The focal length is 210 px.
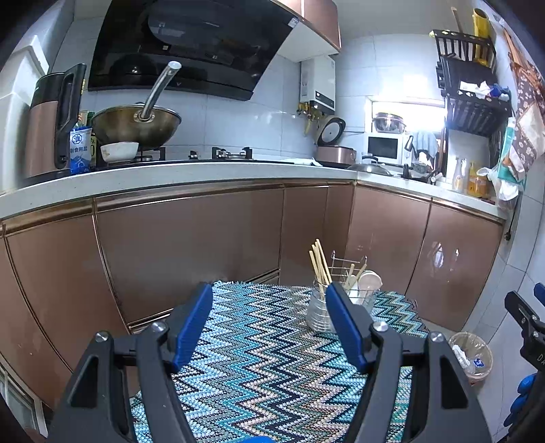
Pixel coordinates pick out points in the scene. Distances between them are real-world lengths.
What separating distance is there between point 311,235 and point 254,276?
328 millimetres

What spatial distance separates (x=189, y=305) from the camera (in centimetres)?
9.7

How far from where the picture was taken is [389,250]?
1.020 m

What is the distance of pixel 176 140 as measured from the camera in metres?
0.906

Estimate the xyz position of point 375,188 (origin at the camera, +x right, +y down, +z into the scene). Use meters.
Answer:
(0.576, -0.223, 1.016)

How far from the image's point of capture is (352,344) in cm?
7.8

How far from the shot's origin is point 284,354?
0.362m

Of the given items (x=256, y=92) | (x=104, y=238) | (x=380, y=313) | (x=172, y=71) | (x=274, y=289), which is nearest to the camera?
(x=172, y=71)

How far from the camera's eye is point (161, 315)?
0.485m

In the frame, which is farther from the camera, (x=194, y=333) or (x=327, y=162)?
(x=327, y=162)

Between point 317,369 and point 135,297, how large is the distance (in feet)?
1.462

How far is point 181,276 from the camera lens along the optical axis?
1.668 feet

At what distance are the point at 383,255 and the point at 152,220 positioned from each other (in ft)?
3.663

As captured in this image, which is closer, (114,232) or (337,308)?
(337,308)

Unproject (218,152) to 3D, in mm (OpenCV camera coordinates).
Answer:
(-216, -323, 818)

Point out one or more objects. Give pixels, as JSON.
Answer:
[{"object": "bin", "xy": [471, 357]}]

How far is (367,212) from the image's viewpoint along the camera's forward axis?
1083mm

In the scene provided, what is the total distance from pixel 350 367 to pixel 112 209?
0.574m
